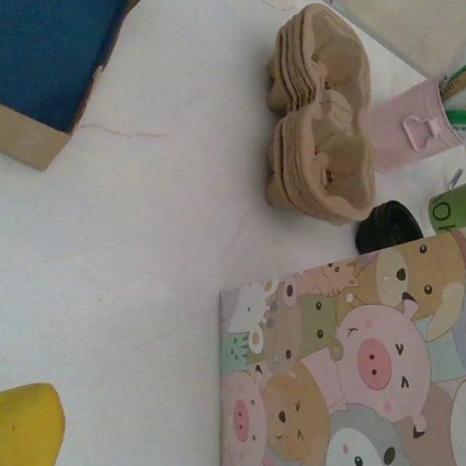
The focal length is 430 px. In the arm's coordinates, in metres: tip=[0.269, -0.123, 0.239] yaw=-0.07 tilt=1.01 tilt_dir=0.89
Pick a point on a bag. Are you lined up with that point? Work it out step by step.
Bag: at (402, 355)
Going straight down, the gripper lands at: (11, 395)
Error right in the picture: about 0.142 m
Error up in the picture: about 0.018 m
Picture right, in the arm's axes = (cos(yaw), sin(yaw)) = (cos(-0.07), sin(-0.07)) = (0.998, -0.070)
Picture up, in the arm's axes = (-sin(yaw), cos(yaw)) = (0.070, 0.998)
Move = error right * picture right + error up * picture up = 0.142 * (0.998, -0.070) + 0.018 * (0.070, 0.998) = (0.143, 0.008) m
New position = tip + move = (0.269, -0.123) + (0.143, 0.008) = (0.412, -0.115) m
Distance to move = sqrt(0.143^2 + 0.008^2) = 0.143 m
Lined up (within 0.02 m)? 0.143 >= 0.02, so no
